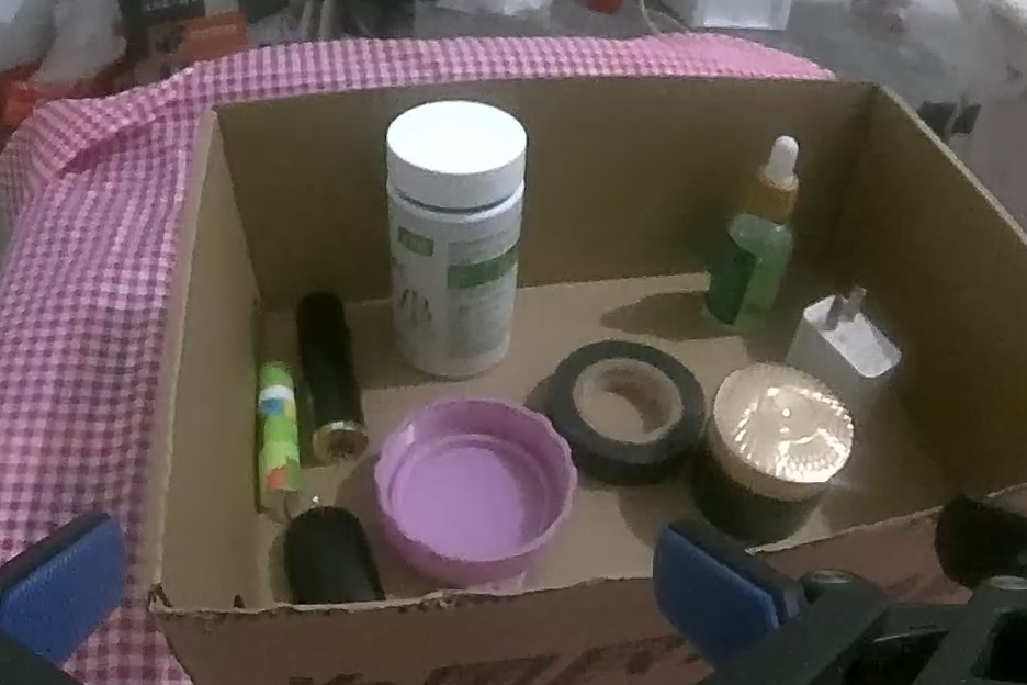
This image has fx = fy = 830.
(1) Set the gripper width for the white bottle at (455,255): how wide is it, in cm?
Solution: 4.9 centimetres.
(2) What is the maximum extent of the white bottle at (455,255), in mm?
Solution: 115 millimetres.
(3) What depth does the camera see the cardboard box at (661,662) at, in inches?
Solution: 8.5 inches.
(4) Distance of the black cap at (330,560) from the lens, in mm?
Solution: 271 millimetres.
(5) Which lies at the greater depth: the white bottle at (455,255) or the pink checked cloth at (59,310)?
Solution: The pink checked cloth.
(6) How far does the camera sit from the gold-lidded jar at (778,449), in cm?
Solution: 26.9 centimetres.
